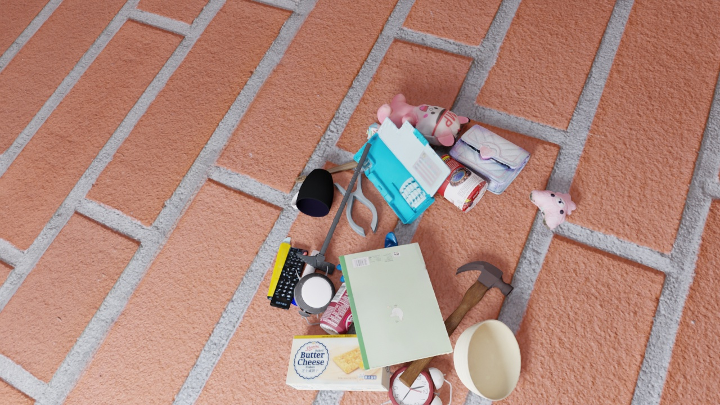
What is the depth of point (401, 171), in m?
1.19
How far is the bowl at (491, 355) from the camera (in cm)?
102.3
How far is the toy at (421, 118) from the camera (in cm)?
128.1
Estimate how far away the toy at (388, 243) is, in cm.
116.4
